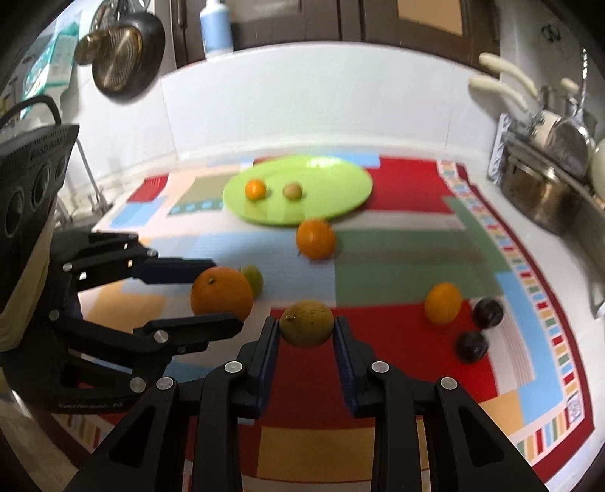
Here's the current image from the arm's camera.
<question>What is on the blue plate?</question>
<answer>The plate is green, not blue, and it holds a small orange fruit and a small brownish one.</answer>
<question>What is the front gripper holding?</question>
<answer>It has a round, speckled yellowish-brown fruit between its jaws.</answer>
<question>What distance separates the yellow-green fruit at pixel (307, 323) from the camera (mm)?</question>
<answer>105</answer>
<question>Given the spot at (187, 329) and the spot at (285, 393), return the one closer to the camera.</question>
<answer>spot at (187, 329)</answer>
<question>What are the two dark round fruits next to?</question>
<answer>They are next to a yellow-orange fruit on the patterned mat.</answer>
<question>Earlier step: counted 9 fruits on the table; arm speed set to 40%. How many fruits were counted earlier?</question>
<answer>9 fruits</answer>
